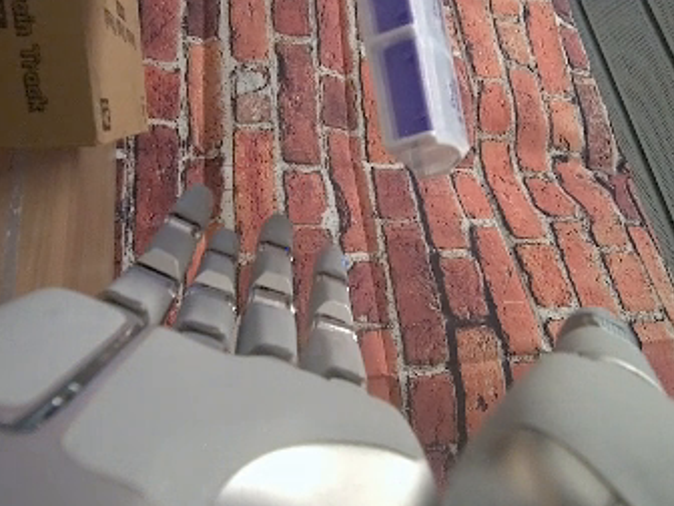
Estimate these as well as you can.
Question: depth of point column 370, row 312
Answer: In this image, the depth of point column 370, row 312 is roughly 23.5 in.

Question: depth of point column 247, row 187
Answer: In this image, the depth of point column 247, row 187 is roughly 24.2 in.

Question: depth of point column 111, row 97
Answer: In this image, the depth of point column 111, row 97 is roughly 10.9 in.

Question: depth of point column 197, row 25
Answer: In this image, the depth of point column 197, row 25 is roughly 26.9 in.

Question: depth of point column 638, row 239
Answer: In this image, the depth of point column 638, row 239 is roughly 29.1 in.

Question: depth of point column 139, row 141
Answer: In this image, the depth of point column 139, row 141 is roughly 23.7 in.

